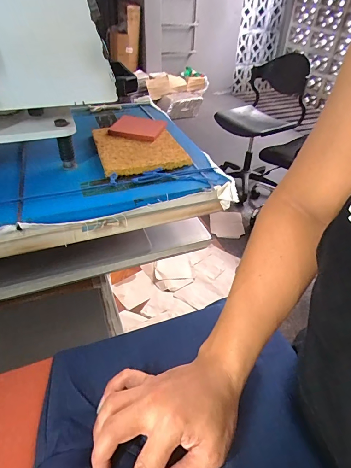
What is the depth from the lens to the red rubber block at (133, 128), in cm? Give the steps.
Edges: (112, 124), (162, 132)
Actual size across the view ~ 9.4 cm
Apparent size = sqrt((162 - 112)**2 + (132 - 124)**2) = 51 px
Focal length ~ 310 px
Depth = focal length * actual size / apparent size = 310 * 9.4 / 51 = 57.1 cm
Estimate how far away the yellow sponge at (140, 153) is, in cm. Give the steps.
Edges: (98, 156), (185, 151)
Actual size across the view ~ 15.0 cm
Apparent size = sqrt((185 - 98)**2 + (156 - 151)**2) = 87 px
Depth = focal length * actual size / apparent size = 310 * 15.0 / 87 = 53.4 cm
